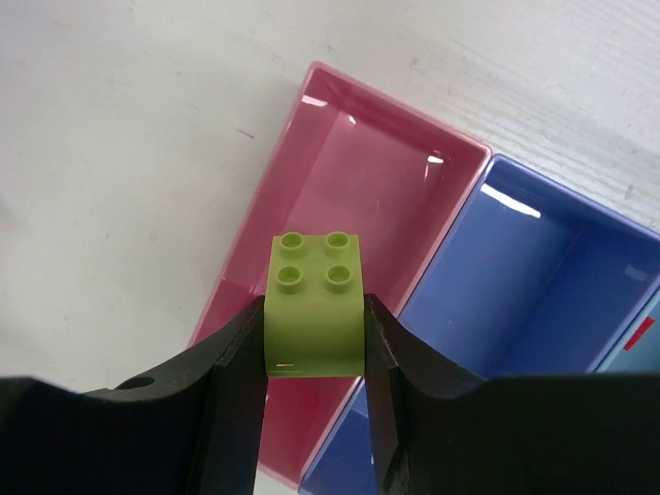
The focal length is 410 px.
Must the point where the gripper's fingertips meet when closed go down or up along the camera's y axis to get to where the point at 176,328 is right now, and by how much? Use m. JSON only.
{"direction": "down", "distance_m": 0.031}

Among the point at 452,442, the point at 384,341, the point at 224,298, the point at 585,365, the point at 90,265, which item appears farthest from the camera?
the point at 90,265

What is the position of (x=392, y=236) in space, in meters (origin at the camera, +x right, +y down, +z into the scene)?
(0.033, -0.008, 0.226)

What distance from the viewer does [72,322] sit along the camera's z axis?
27.4cm

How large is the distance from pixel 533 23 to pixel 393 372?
20.0cm

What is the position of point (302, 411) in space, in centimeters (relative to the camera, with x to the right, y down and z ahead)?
(-1.6, 8.8, 22.2)

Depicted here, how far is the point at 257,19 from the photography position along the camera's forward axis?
0.715 feet

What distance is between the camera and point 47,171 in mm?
256

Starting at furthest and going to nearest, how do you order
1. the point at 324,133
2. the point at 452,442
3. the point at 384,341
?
the point at 324,133, the point at 384,341, the point at 452,442

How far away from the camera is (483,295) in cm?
22.3

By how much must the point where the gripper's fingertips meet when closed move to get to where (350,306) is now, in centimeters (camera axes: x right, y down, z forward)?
(1.1, -0.1, -2.0)

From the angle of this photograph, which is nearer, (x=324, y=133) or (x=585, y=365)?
(x=585, y=365)

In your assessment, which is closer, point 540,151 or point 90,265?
point 540,151

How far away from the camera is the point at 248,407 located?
101 millimetres

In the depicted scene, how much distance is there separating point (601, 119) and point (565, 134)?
1.8 centimetres

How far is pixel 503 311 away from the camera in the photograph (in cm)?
22.2

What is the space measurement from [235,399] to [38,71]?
26.1 centimetres

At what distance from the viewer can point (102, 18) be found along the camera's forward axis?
0.23 m

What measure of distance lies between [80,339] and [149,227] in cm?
9.8

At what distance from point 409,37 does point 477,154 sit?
0.10 metres

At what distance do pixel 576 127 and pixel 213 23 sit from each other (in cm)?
19.9

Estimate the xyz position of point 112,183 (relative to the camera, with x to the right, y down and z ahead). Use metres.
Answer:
(-0.135, -0.042, 0.250)

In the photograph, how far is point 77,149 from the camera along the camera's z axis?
0.818 ft

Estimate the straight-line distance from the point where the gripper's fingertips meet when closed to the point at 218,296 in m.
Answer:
0.05

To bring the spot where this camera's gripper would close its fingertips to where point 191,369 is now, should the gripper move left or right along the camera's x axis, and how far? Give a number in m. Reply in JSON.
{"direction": "left", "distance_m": 0.023}

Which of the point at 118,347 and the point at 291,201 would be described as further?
the point at 118,347

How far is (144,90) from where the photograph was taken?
236 millimetres
